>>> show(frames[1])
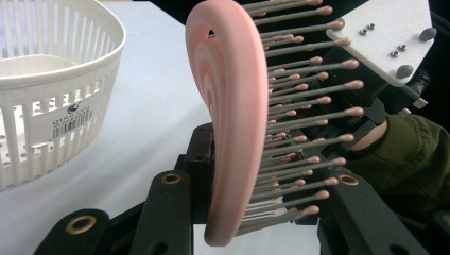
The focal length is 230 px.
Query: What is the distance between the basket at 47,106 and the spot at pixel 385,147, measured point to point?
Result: 28.8 cm
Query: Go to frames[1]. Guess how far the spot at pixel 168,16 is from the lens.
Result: 52.8 cm
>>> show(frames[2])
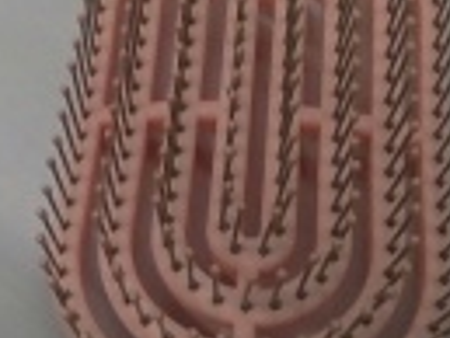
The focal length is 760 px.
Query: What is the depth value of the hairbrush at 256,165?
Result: 14.0 cm
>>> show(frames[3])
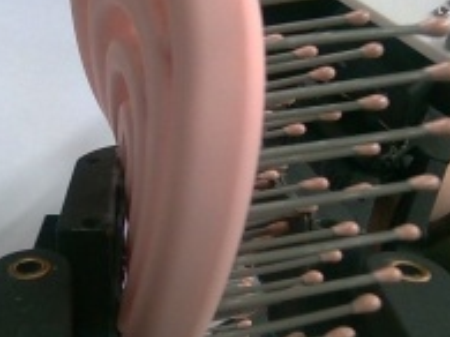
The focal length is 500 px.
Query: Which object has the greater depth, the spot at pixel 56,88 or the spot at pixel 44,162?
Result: The spot at pixel 56,88
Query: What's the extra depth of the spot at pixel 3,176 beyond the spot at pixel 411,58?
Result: 10.2 cm
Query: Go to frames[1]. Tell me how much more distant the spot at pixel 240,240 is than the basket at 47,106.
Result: 8.8 cm
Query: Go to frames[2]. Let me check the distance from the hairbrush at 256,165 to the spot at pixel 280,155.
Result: 0.5 cm
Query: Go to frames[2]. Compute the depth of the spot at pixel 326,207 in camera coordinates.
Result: 13.6 cm
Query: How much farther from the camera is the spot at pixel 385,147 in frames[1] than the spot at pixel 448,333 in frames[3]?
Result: 16.9 cm
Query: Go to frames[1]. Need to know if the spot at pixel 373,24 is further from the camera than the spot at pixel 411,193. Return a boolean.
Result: False
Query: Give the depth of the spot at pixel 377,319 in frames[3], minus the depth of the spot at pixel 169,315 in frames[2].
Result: -5.6 cm
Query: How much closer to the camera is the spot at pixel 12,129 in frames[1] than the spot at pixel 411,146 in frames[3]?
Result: 8.2 cm
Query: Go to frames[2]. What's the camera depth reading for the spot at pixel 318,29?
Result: 15.4 cm
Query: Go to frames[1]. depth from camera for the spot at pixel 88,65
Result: 13.7 cm
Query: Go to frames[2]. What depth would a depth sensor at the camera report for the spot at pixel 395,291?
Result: 12.9 cm
